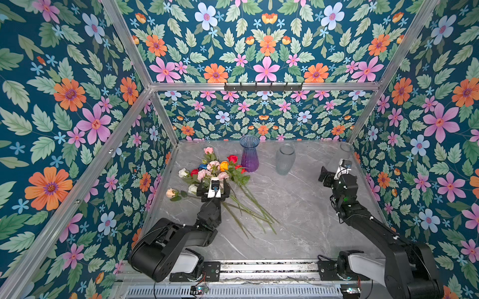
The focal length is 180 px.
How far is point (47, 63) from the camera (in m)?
0.503
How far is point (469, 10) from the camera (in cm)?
57.8
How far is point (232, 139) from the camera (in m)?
1.240
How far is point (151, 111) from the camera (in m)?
1.004
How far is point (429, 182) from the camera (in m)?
0.712
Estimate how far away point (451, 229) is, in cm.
63.5
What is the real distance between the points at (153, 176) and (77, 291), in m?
0.547
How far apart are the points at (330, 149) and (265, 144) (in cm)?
42.5
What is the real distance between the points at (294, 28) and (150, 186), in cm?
103.3
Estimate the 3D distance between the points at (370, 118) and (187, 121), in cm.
109.5
